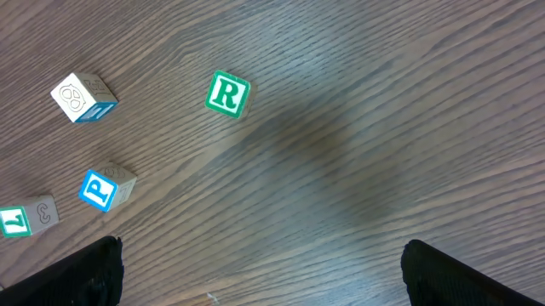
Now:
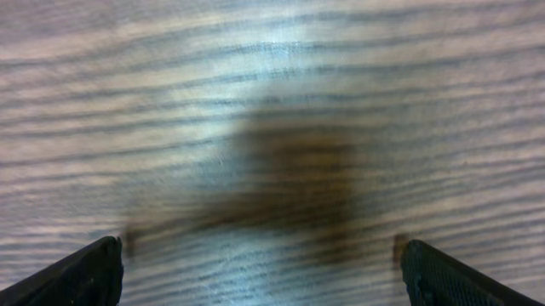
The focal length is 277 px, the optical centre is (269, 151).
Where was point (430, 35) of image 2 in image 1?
[435, 217]
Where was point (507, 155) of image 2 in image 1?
[479, 252]
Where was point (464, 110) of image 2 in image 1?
[457, 239]
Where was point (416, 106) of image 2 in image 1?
[437, 242]
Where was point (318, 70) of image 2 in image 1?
[395, 239]
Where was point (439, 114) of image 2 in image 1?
[447, 243]
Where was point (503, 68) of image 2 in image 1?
[468, 222]
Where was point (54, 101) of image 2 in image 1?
[296, 270]
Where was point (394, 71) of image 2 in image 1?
[425, 233]
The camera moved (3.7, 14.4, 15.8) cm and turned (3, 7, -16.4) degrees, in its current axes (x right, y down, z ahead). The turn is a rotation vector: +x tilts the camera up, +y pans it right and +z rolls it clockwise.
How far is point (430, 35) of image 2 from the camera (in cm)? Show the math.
Match in image 1: (435, 217)
Lens distortion: small
Corrected for the turn = (435, 217) rotated by (-3, -7, 16.4) degrees = (369, 266)
Shift in y = 266 − 35 = 231 px
Pixels from centre = 266 − 151 = 115 px
Depth = (focal length × move down − pixels from centre × move ahead) ÷ shift = (277 × 14.4 − 115 × 15.8) ÷ 231 = (3988.8 − 1817) ÷ 231 = 2171.8 ÷ 231 = 9.4 cm
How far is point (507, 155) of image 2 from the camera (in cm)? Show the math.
Match in image 1: (479, 252)
Lens distortion: small
Corrected for the turn = (479, 252) rotated by (-3, -7, 16.4) degrees = (399, 309)
Shift in y = 309 − 155 = 154 px
Pixels from centre = 309 − 151 = 158 px
Depth = (focal length × move down − pixels from centre × move ahead) ÷ shift = (277 × 14.4 − 158 × 15.8) ÷ 154 = (3988.8 − 2496.4) ÷ 154 = 1492.4 ÷ 154 = 9.7 cm
